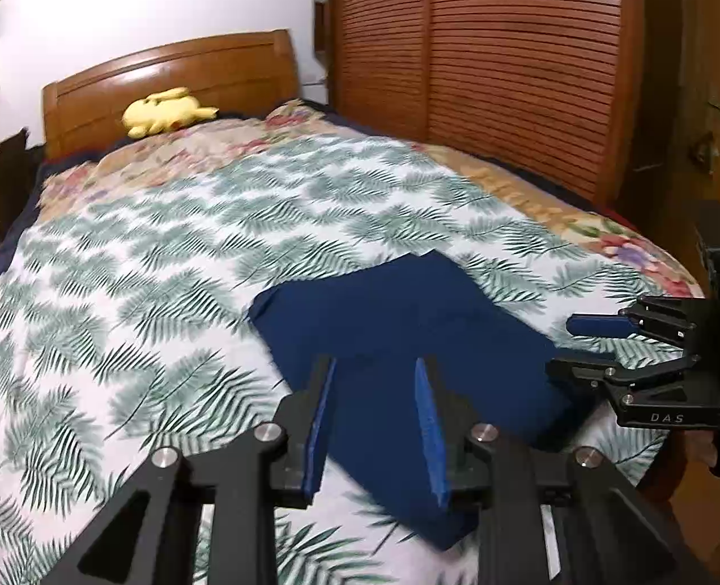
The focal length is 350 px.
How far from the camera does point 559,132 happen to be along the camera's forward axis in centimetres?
70.1

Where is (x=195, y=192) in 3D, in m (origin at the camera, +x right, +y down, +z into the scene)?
(-0.440, -0.259, 0.828)

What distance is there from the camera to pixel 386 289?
0.451 metres

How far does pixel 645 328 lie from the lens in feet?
0.644

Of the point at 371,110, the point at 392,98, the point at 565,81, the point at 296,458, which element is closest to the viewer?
the point at 296,458

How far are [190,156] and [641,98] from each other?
4.790ft

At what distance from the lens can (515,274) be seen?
1.620 feet

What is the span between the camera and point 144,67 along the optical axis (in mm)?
1262

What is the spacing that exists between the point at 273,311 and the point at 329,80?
1.556 meters

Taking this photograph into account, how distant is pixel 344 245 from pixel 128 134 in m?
1.346

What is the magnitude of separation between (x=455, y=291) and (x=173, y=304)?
1.319ft

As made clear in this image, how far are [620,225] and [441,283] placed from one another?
45.5 centimetres

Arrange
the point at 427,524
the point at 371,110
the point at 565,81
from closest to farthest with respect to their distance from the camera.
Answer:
the point at 427,524 < the point at 565,81 < the point at 371,110

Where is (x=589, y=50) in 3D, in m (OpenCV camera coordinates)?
(0.522, -0.555, 0.522)

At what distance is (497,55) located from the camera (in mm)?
748

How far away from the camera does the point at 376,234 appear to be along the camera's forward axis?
607 mm

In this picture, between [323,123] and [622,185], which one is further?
[323,123]

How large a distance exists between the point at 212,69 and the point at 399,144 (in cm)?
132.3

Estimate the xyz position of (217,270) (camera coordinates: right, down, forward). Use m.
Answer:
(-0.233, -0.034, 0.535)

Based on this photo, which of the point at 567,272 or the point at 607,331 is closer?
the point at 607,331

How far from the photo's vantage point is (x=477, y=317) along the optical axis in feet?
1.294

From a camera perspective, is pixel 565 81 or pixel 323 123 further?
pixel 323 123

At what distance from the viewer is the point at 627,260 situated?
0.444 metres
